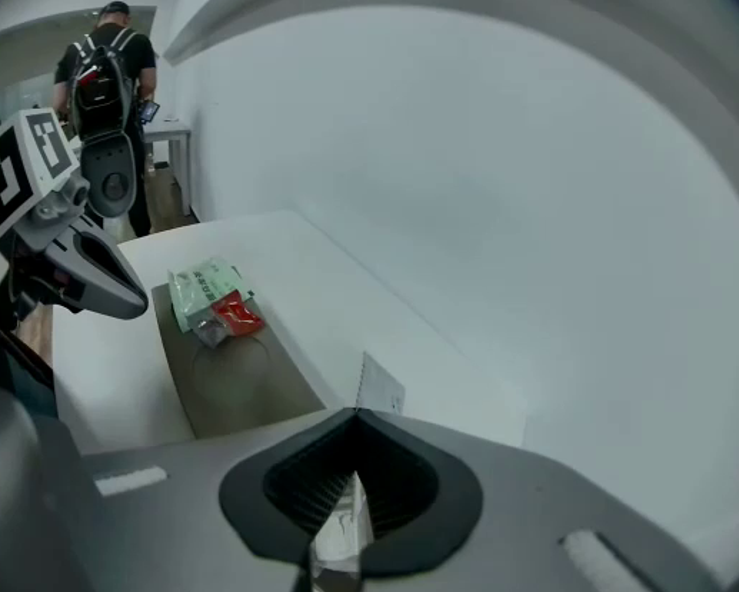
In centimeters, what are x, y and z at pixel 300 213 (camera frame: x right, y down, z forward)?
(-20.3, -24.6, 60.5)

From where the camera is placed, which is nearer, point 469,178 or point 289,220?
point 469,178

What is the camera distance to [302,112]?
482mm

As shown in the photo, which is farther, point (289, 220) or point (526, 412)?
point (289, 220)

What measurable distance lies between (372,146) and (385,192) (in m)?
0.105

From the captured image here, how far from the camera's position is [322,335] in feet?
1.098

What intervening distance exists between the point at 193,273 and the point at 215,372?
0.439 feet

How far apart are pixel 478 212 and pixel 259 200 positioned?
762 mm

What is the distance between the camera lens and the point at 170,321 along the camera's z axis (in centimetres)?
18.2

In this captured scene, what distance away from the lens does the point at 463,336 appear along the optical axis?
41.0cm

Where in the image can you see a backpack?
(112,63)

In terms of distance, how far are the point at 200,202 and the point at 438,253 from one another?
5.819 feet

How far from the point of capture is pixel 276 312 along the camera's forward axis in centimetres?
33.1

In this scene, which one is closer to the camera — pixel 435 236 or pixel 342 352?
pixel 342 352

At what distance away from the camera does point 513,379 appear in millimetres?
362

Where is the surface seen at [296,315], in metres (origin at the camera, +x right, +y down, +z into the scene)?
(-0.120, 0.031, 0.343)

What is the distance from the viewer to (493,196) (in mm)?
308

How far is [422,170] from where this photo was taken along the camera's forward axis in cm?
36.4
